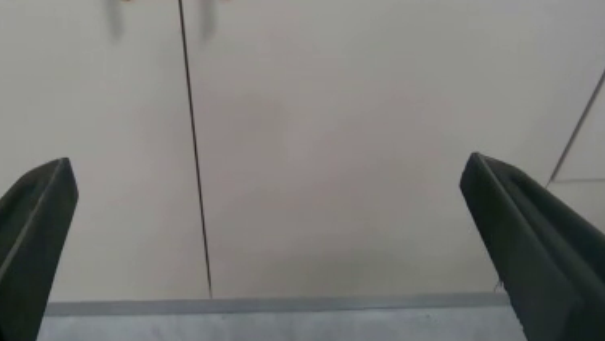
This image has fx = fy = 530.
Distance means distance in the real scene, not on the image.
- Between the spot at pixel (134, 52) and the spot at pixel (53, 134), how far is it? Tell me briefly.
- 0.128 m or so.
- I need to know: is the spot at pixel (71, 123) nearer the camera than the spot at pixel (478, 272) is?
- Yes.
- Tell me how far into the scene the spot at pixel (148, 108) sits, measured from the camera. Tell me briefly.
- Roughly 0.494 m.
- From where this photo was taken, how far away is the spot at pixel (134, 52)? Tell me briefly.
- Looks like 0.455 m.
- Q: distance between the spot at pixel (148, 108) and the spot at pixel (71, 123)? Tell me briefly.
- 0.079 m or so.
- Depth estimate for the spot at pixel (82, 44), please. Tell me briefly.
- Maybe 0.443 m.
